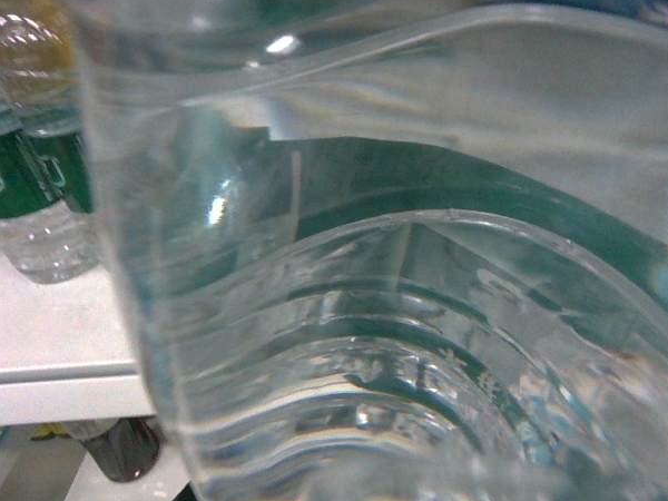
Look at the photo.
distance from camera to the spot at pixel 77,284? [cm] 34.6 centimeters
Find the distance between the spot at pixel 77,284 and the spot at pixel 80,267. [cm] 1.8 centimeters
What is the direct line distance between the spot at pixel 301,472 and the spot at pixel 37,245? [cm] 25.8 centimeters
Depth comparison between the spot at pixel 80,267 and the spot at pixel 46,354: which is farther? the spot at pixel 80,267
Range to the spot at pixel 37,245? [cm] 31.4 centimeters
Of the spot at pixel 101,372 and the spot at pixel 301,472, which one is farther from the camera? the spot at pixel 101,372
